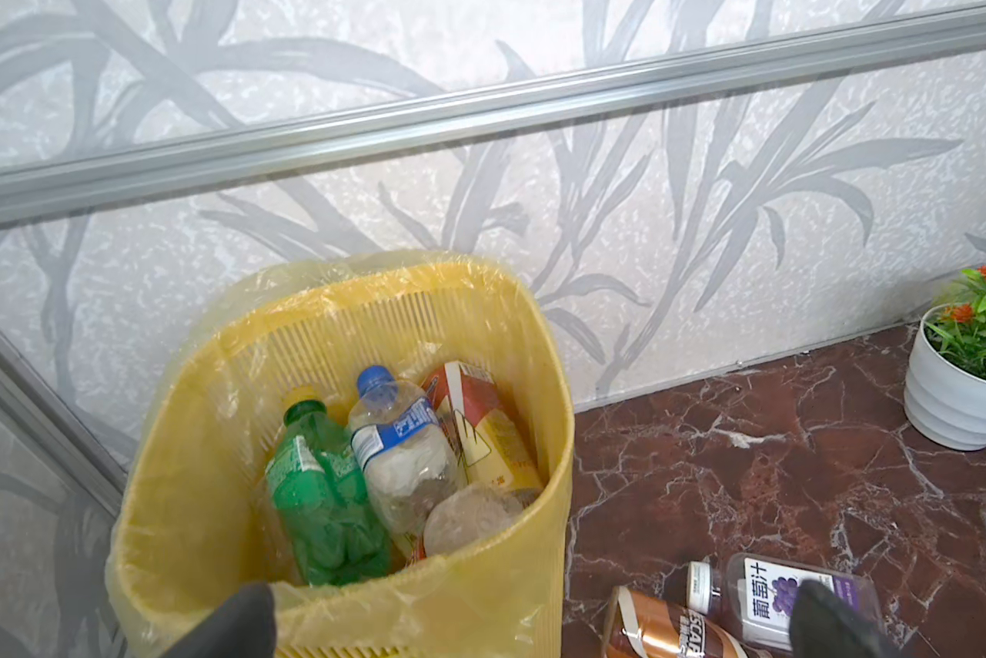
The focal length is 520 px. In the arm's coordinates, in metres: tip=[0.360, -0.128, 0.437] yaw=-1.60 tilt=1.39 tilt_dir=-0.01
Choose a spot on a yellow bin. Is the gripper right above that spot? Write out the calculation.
Yellow bin: pixel (475, 657)
Spot straight below the gripper: below the picture
Gap right in the picture ≈ -0.041 m
Gap up in the picture ≈ 0.062 m
Picture right, in the arm's axes = (cos(yaw), sin(yaw)) = (cos(-1.60), sin(-1.60)) = (-0.029, -1.000)
Picture up, in the arm's axes = (-sin(yaw), cos(yaw)) = (1.000, -0.029)
Move = gap right × picture right + gap up × picture up = -0.041 × (-0.029, -1.000) + 0.062 × (1.000, -0.029) = (0.063, 0.039) m
Target = tip + move = (0.360, -0.128) + (0.063, 0.039) = (0.423, -0.089) m
Length of the move = √(0.063² + 0.039²) = 0.074 m
Lined up (within 0.02 m)? 0.074 ≥ 0.02, so no
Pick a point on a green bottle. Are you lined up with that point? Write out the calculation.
Green bottle: pixel (315, 498)
Spot straight below the gripper: below the picture
Gap right in the picture ≈ -0.155 m
Gap up in the picture ≈ 0.161 m
Picture right, in the arm's axes = (cos(yaw), sin(yaw)) = (cos(-1.60), sin(-1.60)) = (-0.029, -1.000)
Picture up, in the arm's axes = (-sin(yaw), cos(yaw)) = (1.000, -0.029)
Move = gap right × picture right + gap up × picture up = -0.155 × (-0.029, -1.000) + 0.161 × (1.000, -0.029) = (0.165, 0.150) m
Target = tip + move = (0.360, -0.128) + (0.165, 0.150) = (0.525, 0.022) m
Length of the move = √(0.165² + 0.150²) = 0.223 m
Lined up (within 0.02 m)? 0.223 ≥ 0.02, so no
